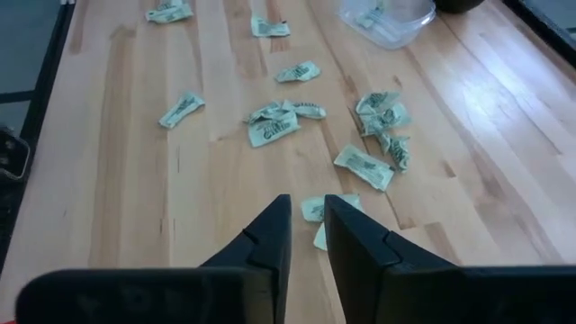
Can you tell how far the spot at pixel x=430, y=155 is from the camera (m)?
0.337
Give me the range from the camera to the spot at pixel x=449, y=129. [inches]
14.1
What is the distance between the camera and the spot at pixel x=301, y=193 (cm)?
30.5
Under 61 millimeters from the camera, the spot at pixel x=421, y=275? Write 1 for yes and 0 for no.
1
